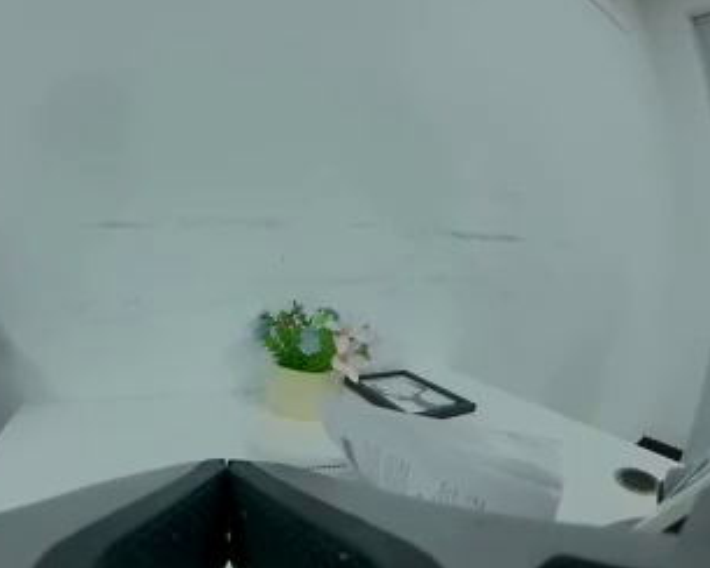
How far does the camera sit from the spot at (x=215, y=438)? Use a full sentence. The spot at (x=215, y=438) sits 0.445 m from the camera.
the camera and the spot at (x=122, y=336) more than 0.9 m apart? No
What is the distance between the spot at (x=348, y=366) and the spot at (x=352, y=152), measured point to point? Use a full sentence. The real-world distance between the spot at (x=348, y=366) and the spot at (x=352, y=152) is approximately 0.422 m.
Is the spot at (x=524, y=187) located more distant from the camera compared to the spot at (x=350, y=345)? Yes
